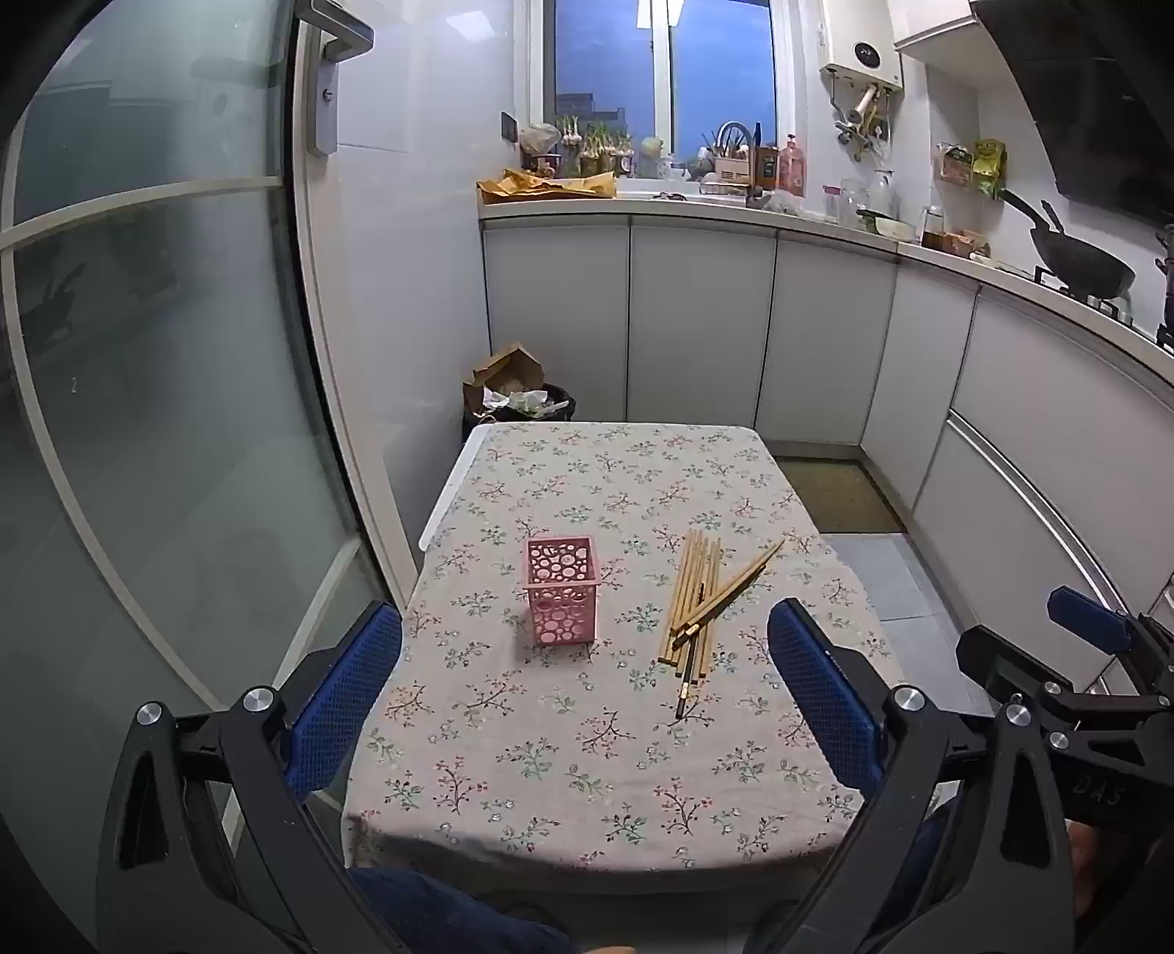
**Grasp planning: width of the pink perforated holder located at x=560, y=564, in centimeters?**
6.9

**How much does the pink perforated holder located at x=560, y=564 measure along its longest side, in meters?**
0.119

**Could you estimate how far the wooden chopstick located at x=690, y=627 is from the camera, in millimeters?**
489

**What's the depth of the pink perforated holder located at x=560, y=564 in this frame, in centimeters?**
50.8

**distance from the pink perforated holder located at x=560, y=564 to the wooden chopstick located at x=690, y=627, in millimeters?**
166

